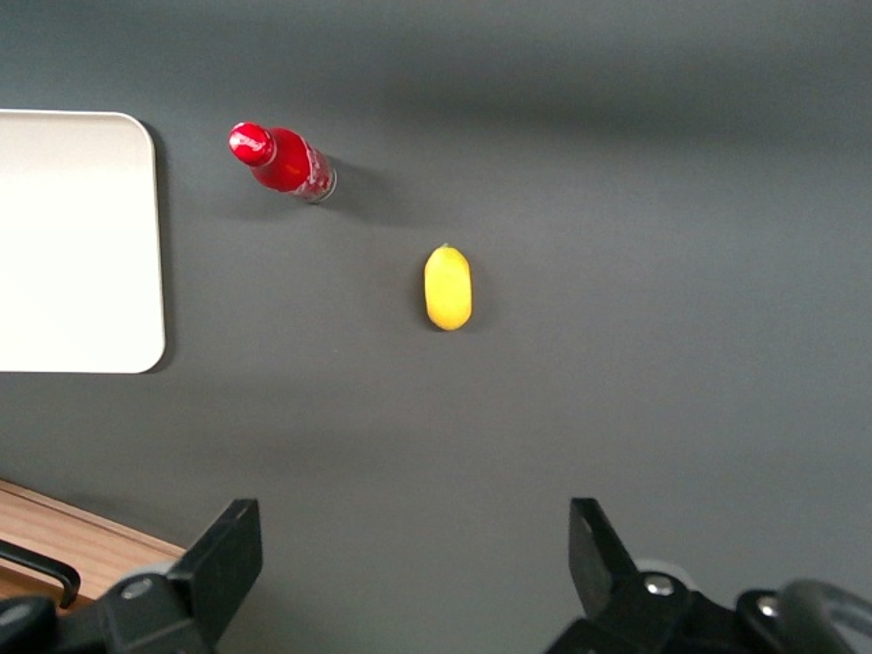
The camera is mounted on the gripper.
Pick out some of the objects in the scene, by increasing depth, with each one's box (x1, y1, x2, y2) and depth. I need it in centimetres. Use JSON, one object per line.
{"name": "red bottle", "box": [229, 123, 337, 203], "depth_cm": 39.3}
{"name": "yellow lemon", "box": [424, 244, 471, 331], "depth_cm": 51.2}
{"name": "white tray", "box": [0, 110, 165, 373], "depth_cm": 54.2}

